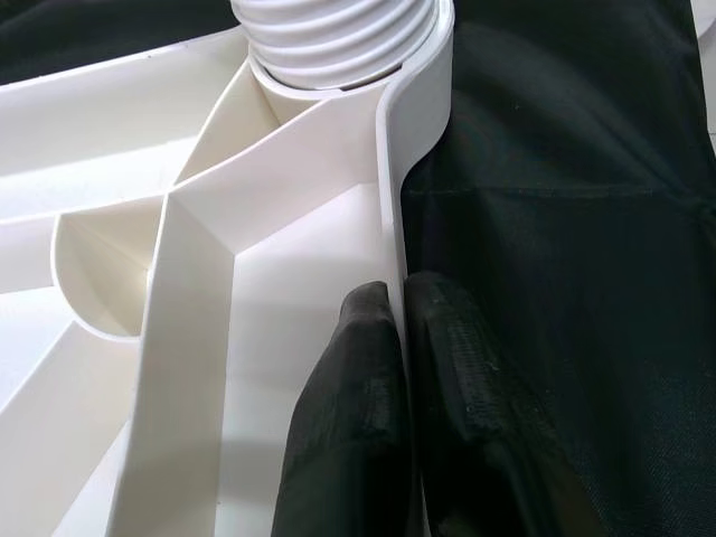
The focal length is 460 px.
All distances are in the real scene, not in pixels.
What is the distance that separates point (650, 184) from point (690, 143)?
17mm

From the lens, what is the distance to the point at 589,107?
14.4 centimetres

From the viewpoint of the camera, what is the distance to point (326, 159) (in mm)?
136

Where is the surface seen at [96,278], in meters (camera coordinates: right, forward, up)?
(-0.085, 0.145, -0.003)

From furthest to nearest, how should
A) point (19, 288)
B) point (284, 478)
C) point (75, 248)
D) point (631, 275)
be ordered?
1. point (19, 288)
2. point (75, 248)
3. point (631, 275)
4. point (284, 478)

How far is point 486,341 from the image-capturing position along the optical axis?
0.218ft

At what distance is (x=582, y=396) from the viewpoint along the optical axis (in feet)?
0.355

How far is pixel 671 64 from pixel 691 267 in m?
0.074

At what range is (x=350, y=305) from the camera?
0.081 metres

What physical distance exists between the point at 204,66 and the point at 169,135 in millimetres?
47

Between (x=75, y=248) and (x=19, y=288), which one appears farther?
(x=19, y=288)

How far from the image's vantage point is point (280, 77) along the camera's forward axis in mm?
128

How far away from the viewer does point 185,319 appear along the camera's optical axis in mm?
126

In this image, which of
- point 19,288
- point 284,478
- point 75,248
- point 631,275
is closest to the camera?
point 284,478

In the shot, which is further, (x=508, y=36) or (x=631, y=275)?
(x=508, y=36)

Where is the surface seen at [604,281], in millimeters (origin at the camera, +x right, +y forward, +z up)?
(64, 119, -4)

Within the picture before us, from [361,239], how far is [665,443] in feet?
0.306

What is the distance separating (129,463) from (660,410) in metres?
0.117

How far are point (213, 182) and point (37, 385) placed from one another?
75 mm

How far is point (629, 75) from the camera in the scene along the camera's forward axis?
5.73 inches

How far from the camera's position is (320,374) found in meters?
0.068

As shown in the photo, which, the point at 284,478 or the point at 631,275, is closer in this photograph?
the point at 284,478

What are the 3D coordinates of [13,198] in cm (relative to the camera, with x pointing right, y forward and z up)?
(-16.3, 21.1, 3.2)
